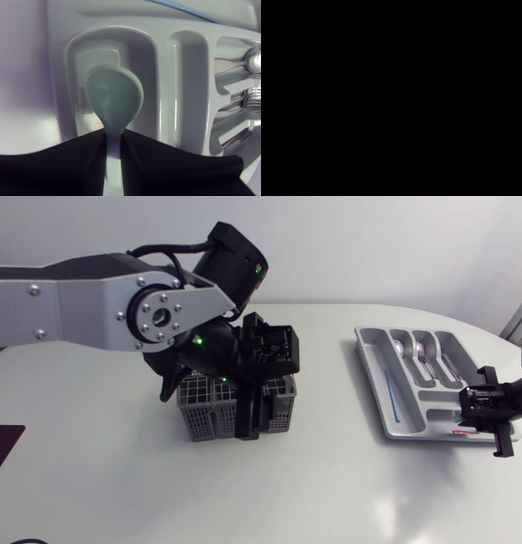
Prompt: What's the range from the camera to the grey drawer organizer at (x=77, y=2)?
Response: approx. 11.8 cm

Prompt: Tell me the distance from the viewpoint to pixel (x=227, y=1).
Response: approx. 20.1 cm

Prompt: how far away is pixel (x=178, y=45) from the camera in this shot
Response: approx. 14.9 cm

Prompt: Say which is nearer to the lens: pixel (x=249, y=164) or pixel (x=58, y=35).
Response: pixel (x=58, y=35)

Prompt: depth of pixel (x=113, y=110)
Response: approx. 9.8 cm

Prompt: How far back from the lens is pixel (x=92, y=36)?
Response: approx. 10.3 cm

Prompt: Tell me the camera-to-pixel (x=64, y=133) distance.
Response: approx. 10.7 cm

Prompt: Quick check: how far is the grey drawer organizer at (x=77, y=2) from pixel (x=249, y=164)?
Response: approx. 31.5 cm

